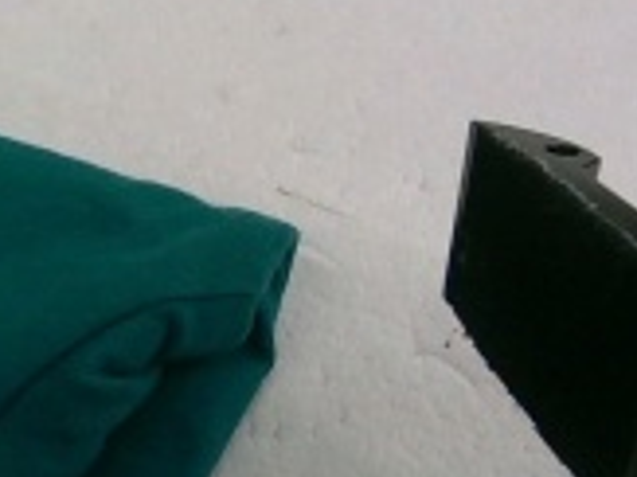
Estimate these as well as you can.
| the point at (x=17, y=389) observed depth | 5.1 in |
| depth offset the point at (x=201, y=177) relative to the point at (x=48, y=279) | 1.2 in |
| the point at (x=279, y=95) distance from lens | 7.0 in |
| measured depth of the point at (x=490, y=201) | 4.3 in |
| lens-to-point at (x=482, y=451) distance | 5.6 in |
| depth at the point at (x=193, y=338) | 5.5 in |
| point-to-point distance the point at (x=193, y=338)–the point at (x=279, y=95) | 2.5 in |
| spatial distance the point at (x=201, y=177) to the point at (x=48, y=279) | 1.6 in |
